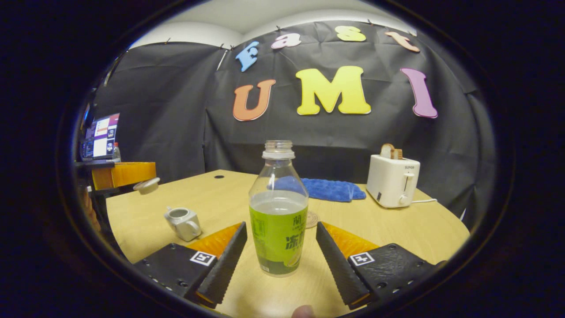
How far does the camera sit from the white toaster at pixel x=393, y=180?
31.8 centimeters
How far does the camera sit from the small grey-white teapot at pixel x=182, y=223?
19.1 centimeters
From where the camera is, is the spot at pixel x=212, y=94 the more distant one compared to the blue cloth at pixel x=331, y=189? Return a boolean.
true
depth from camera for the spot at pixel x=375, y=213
32.2 centimeters
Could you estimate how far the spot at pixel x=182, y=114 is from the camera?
88.8 centimeters
